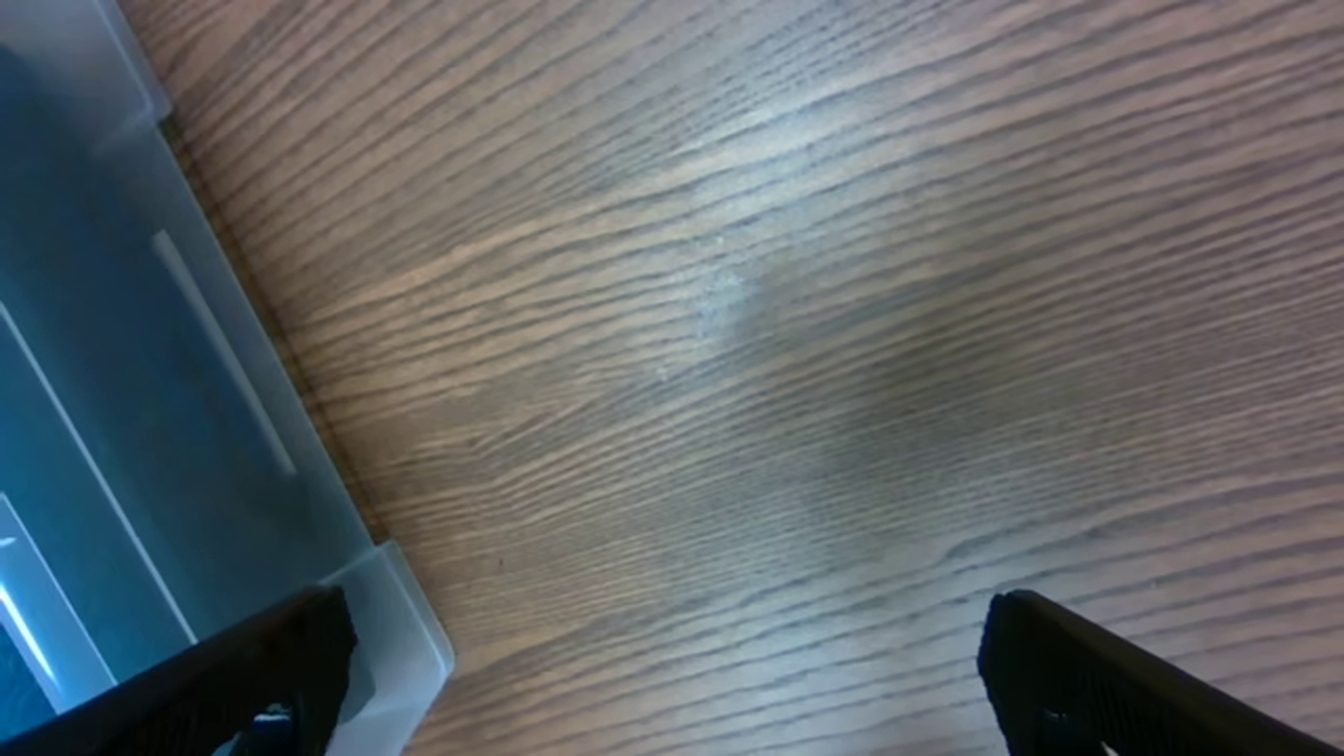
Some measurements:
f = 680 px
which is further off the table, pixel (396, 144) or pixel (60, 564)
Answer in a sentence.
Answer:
Of pixel (396, 144) and pixel (60, 564), pixel (60, 564) is higher.
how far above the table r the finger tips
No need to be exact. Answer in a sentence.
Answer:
The tool tip's height over the table is 0.16 m.
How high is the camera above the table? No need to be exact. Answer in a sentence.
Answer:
The camera is 0.24 m above the table.
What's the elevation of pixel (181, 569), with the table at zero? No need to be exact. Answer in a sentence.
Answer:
Relative to the table, the height of pixel (181, 569) is 0.09 m.
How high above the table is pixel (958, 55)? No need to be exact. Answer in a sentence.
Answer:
Measured up from the table, pixel (958, 55) is at 0.00 m.
